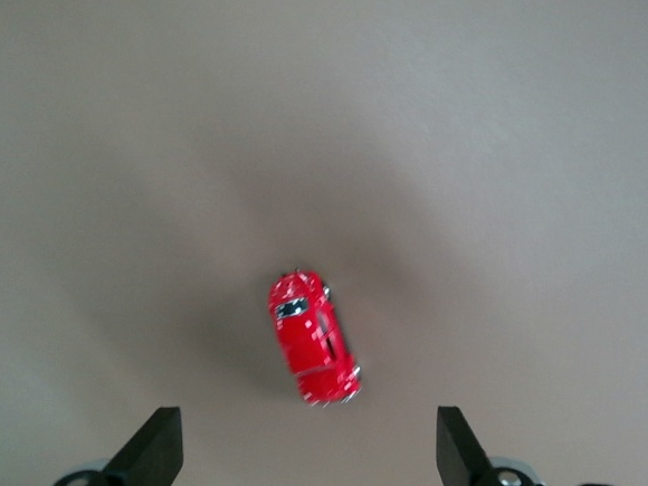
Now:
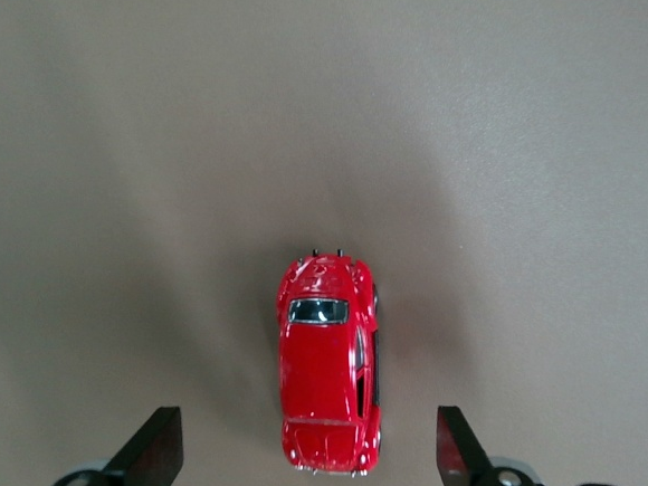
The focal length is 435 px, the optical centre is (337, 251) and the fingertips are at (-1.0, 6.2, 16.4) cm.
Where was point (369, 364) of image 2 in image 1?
[332, 330]
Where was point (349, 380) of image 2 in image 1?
[319, 343]
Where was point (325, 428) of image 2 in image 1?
[317, 375]
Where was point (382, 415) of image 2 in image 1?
[355, 356]
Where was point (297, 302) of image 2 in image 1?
[280, 306]
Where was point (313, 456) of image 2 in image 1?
[316, 394]
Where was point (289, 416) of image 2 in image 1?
[294, 373]
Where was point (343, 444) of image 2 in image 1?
[330, 381]
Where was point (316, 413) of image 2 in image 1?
[308, 368]
